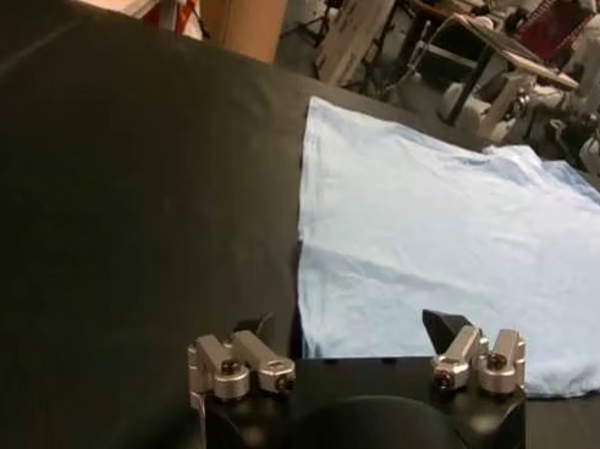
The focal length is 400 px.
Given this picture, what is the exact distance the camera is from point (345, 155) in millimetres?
502

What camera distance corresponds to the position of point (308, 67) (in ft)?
10.03

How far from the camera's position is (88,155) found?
1.214ft

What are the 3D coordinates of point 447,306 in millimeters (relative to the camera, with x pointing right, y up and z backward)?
(135, -75, -355)

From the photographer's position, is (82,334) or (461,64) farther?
(461,64)

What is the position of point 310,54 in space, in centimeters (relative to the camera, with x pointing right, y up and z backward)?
(9.7, 139.7, -329.9)

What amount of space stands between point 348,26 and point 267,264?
2689 mm

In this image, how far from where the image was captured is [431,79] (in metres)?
3.84

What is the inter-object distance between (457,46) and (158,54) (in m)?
3.87

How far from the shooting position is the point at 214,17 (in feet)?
6.04

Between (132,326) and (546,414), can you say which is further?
(546,414)

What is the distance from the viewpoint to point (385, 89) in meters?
2.38

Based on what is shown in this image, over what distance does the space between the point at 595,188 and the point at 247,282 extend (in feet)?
2.39

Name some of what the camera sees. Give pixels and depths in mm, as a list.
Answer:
- shirt [469, 245]: 439 mm

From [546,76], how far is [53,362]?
6.129 feet

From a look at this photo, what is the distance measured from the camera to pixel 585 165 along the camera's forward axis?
6.251 ft

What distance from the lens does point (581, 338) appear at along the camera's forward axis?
0.38 meters

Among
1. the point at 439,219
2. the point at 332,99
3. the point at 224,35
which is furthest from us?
the point at 224,35
